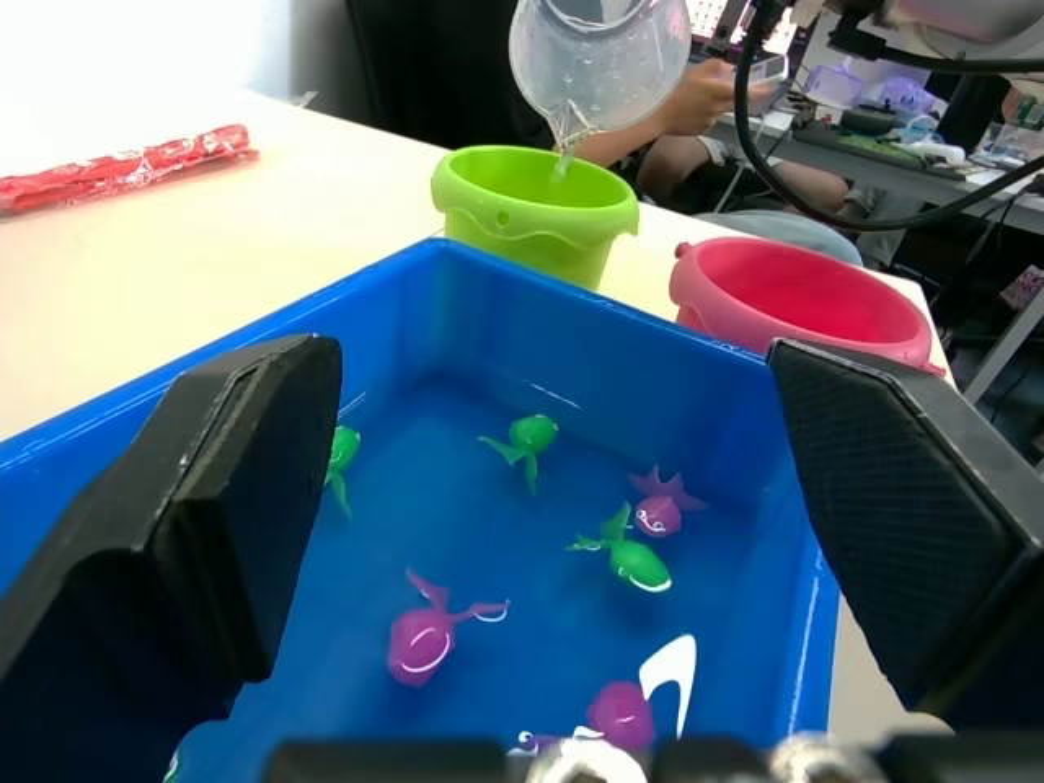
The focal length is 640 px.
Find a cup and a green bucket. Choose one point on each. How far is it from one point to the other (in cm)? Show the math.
Cup: at (601, 57), depth ≈ 34.9 cm
Green bucket: at (535, 207), depth ≈ 30.9 cm
Gap in the image plane ≈ 10.1 cm
Depth gap = 34.9 − 30.9 = 4.0 cm
Total distance = √(gap in the image plane² + depth gap²) = √(10.1² + 4.0²) = 10.9 cm
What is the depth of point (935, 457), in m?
0.063
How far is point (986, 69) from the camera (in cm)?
28.1
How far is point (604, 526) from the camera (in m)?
0.248
